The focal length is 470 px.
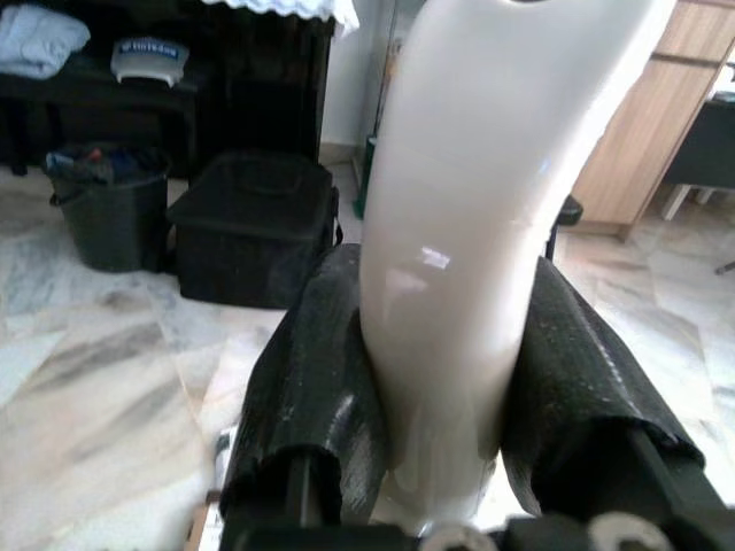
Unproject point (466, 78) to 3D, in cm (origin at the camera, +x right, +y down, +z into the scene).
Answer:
(1.6, -3.1, 7.5)

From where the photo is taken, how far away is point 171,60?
117.6 cm

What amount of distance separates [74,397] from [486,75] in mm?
1041

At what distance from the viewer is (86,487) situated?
0.775 meters

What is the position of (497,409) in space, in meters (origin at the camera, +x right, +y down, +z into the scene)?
(0.017, 0.019, 0.063)

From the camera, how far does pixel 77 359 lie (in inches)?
37.54

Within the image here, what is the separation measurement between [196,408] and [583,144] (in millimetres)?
962

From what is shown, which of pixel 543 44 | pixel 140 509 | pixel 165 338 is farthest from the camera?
pixel 165 338

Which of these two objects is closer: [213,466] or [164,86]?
[213,466]

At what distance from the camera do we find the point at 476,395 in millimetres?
61

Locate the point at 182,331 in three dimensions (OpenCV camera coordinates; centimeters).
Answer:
(-42.7, 14.1, 106.0)

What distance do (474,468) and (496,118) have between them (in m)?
0.054

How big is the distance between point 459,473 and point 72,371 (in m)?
1.072

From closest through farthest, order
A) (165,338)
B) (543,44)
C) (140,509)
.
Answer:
(543,44) < (140,509) < (165,338)

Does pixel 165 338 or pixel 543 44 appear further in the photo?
pixel 165 338

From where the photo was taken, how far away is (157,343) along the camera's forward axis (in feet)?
3.349

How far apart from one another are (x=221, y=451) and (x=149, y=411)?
0.578ft

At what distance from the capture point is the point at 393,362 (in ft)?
0.199

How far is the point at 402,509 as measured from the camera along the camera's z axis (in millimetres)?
74

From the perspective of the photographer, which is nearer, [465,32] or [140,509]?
[465,32]

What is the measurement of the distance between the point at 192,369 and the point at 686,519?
3.351ft

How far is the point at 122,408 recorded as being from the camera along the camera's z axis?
888 mm

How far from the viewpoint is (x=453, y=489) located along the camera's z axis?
0.070 metres
